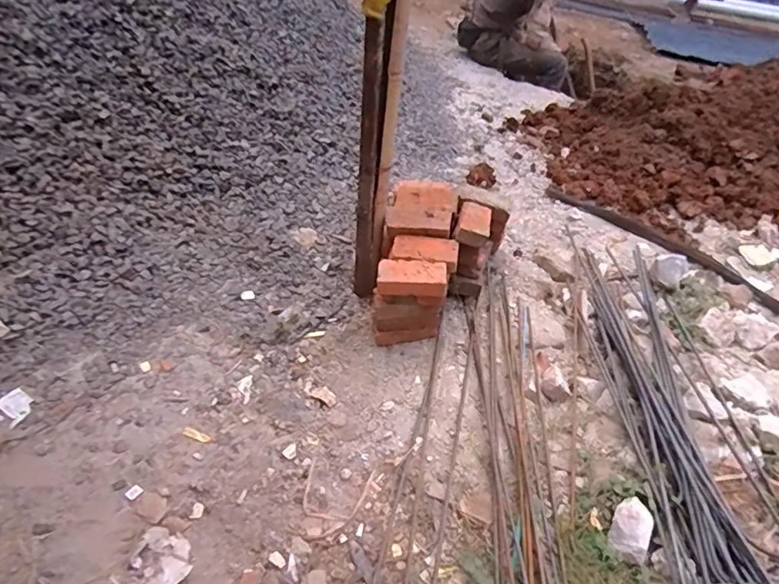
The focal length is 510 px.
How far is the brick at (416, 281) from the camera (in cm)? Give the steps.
Endpoints: (376, 277), (447, 281)
Real span ≈ 16.3 cm
Span in the image = √((447 - 376)² + (281 - 277)²) = 71 px
Depth = focal length × real span / span in the image = 510 × 16.3 / 71 = 117.1 cm
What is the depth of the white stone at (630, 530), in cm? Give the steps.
Endpoints: (637, 497), (625, 558)
Real span ≈ 11.5 cm
Span in the image = √((637 - 625)² + (558 - 497)²) = 62 px
Depth = focal length × real span / span in the image = 510 × 11.5 / 62 = 94.6 cm
